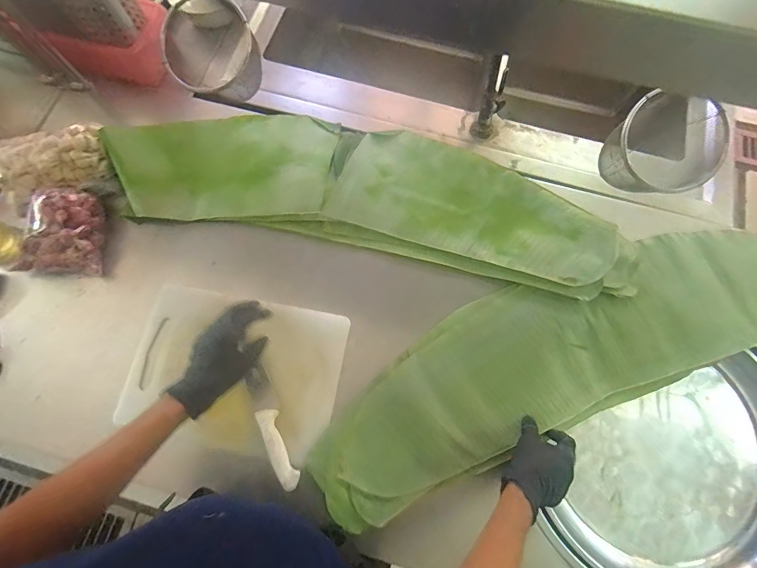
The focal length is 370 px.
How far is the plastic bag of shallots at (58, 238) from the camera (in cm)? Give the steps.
Endpoints: (9, 269), (103, 269)
Actual size: about 16.5 cm
Apparent size = 103 - 9 = 94 px
Distance = focal length * actual size / apparent size = 370 * 16.5 / 94 = 64.9 cm
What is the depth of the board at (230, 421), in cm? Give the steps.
Endpoints: (134, 354), (336, 395)
Actual size: about 33.7 cm
Apparent size = sqrt((336 - 134)^2 + (395 - 354)^2) = 206 px
Distance = focal length * actual size / apparent size = 370 * 33.7 / 206 = 60.5 cm
